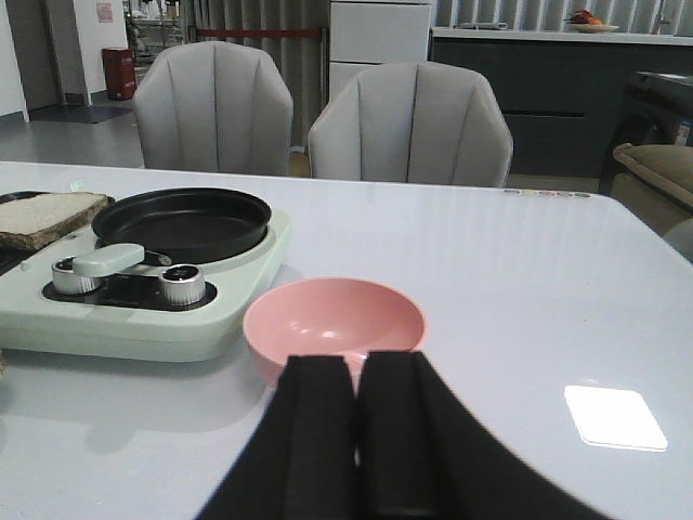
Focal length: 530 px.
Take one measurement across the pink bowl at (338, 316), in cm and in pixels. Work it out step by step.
Real span ≈ 12.9 cm
Edge pixels: (245, 334), (425, 325)
Span in pixels = √((425 − 245)² + (334 − 325)²) = 180 px
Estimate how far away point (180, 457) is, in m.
0.343
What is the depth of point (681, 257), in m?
0.660
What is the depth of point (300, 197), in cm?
82.2
